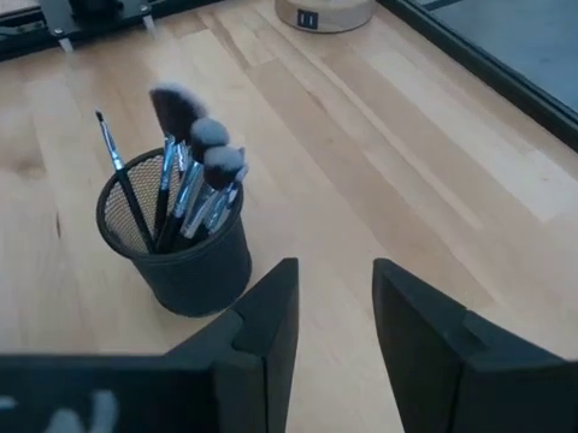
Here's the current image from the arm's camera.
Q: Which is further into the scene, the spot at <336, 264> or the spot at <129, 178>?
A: That's the spot at <336, 264>.
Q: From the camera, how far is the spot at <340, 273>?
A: That's 329 mm.
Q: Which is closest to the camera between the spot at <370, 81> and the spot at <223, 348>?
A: Going with the spot at <223, 348>.
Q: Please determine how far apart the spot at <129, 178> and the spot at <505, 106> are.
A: Looks like 423 mm.
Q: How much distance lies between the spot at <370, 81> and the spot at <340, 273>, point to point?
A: About 278 mm, straight-line.
